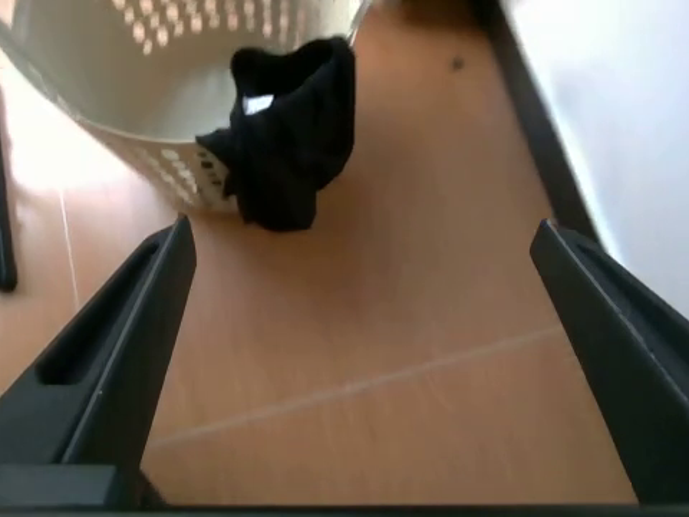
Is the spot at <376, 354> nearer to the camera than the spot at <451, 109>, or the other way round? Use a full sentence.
Of the spot at <451, 109> and the spot at <376, 354>, the one in front from the camera's view is the spot at <376, 354>.
